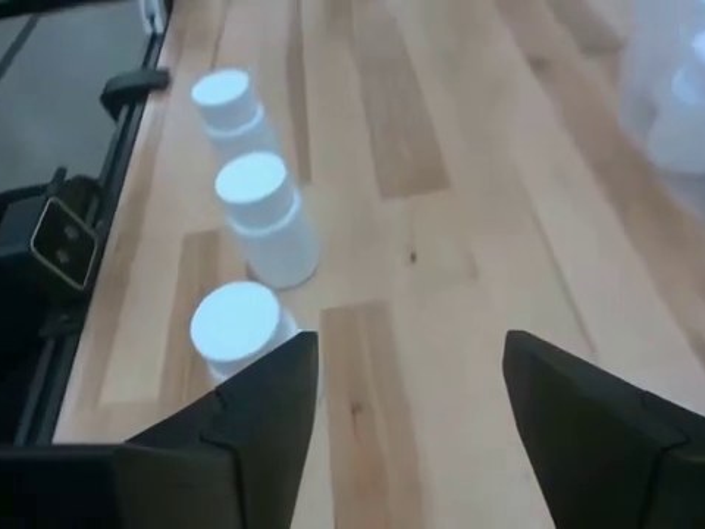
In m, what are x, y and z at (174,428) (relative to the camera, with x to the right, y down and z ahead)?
(-0.023, 0.022, 0.063)

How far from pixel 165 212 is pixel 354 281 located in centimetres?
15.0

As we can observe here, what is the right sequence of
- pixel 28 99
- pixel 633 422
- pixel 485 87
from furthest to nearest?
pixel 28 99 > pixel 485 87 > pixel 633 422

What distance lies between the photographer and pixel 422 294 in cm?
26.1

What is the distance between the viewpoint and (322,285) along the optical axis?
275mm

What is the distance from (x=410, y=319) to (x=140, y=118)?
303mm

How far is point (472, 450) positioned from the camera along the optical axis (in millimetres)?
209

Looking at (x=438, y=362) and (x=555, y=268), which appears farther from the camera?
(x=555, y=268)

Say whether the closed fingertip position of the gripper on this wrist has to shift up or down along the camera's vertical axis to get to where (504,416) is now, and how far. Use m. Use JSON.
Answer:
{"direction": "down", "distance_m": 0.050}

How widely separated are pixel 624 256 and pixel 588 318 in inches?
1.83

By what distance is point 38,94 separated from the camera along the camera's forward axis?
86.21 inches

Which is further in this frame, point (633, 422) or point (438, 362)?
point (438, 362)

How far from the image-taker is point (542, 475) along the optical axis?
0.283 ft

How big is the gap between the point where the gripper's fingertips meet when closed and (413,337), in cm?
14.1

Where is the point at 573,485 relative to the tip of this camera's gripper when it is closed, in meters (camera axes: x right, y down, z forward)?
(0.022, 0.017, -0.033)

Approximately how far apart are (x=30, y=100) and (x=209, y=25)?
218.1 centimetres

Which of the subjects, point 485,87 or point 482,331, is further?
point 485,87

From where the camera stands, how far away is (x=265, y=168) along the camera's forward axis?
0.236m

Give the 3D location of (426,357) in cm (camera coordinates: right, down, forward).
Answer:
(3.7, 4.7, 23.9)

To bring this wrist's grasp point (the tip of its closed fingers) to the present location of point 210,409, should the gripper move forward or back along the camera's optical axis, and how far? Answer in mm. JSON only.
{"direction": "back", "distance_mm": 40}

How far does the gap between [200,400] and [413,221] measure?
235 mm

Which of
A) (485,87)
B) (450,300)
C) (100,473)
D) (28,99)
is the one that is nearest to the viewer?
(100,473)

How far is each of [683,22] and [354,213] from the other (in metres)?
0.223

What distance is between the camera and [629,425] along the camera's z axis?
62 mm

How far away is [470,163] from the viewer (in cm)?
31.6

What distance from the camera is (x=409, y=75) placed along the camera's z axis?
38.7 cm

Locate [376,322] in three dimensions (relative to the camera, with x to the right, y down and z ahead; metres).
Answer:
(0.013, 0.031, 0.255)
